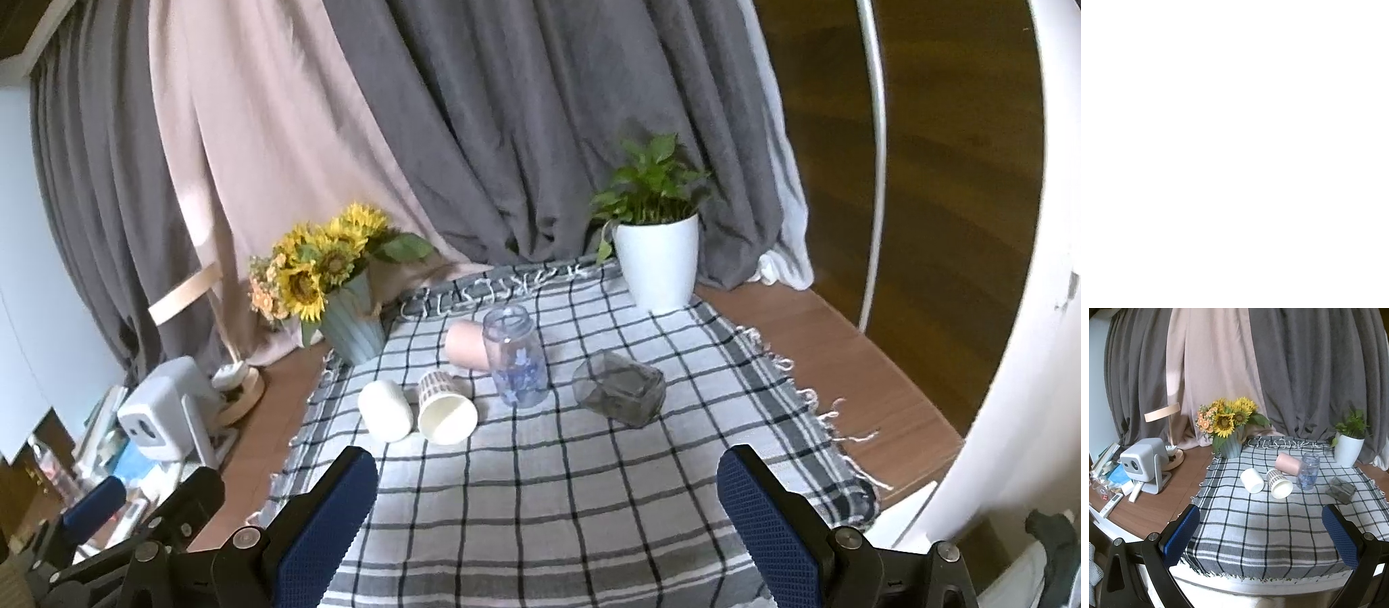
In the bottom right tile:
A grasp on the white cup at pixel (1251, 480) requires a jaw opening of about 7 centimetres.
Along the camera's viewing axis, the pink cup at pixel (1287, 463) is 56 centimetres out.
